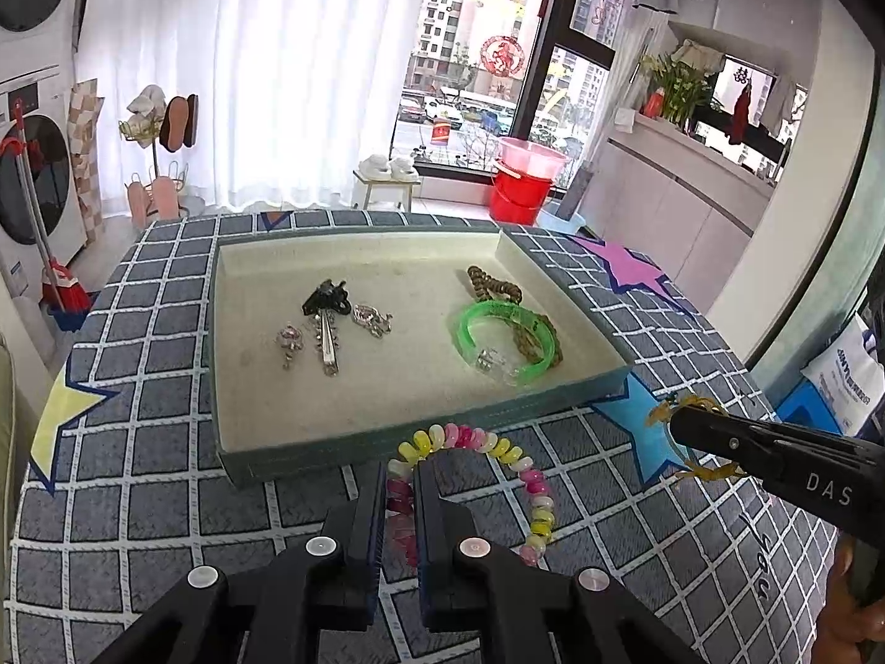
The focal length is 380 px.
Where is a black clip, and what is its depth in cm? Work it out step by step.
Pixel: (325, 301)
Endpoints: (307, 298), (348, 297)
Apparent size = sqrt((348 - 307)^2 + (298 - 297)^2) = 41 px
True size ≈ 3.0 cm
Distance = focal length * true size / apparent size = 380 * 3.0 / 41 = 27.8 cm
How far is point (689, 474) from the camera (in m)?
0.234
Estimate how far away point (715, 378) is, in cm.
33.2
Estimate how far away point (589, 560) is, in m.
0.182
